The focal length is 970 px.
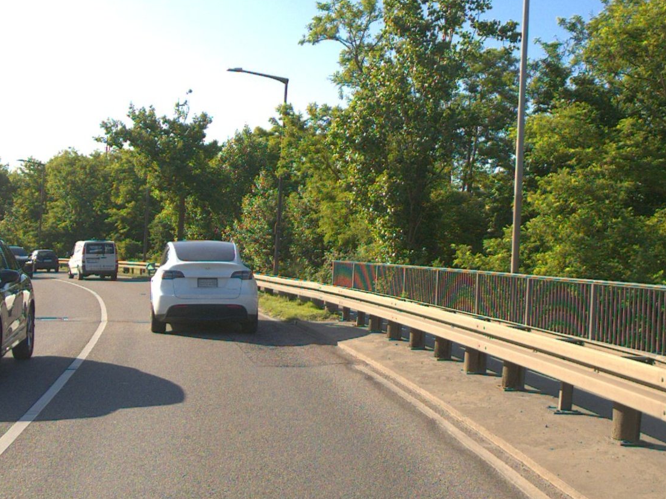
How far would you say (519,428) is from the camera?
25.4ft

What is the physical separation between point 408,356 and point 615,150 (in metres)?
8.36

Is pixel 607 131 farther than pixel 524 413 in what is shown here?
Yes

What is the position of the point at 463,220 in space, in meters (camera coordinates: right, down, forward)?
(4.55, -0.99, 34.52)

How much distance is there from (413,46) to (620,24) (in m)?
7.41

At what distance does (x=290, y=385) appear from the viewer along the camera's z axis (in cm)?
1071

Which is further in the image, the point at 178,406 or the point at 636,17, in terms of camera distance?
the point at 636,17

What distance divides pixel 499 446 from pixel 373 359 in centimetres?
544

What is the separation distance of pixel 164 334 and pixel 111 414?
826cm

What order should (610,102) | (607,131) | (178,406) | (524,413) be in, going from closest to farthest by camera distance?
(524,413) → (178,406) → (607,131) → (610,102)

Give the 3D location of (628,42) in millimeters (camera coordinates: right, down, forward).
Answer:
(5841, -3923, 19622)

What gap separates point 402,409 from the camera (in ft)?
29.7

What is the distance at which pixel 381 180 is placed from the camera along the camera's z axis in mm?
25496

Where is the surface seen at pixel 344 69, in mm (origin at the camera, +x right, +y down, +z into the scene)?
(373, -5750, 32582)

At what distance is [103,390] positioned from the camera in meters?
10.1

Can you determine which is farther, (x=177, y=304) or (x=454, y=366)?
(x=177, y=304)

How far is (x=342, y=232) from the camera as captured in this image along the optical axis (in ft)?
120

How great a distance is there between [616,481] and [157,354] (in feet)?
28.3

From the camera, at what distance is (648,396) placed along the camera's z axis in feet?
21.1

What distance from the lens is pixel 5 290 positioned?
36.2 ft

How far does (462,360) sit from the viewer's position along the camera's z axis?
1224cm

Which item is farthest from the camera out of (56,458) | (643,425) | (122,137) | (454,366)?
(122,137)

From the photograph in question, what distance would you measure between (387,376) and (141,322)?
33.0ft
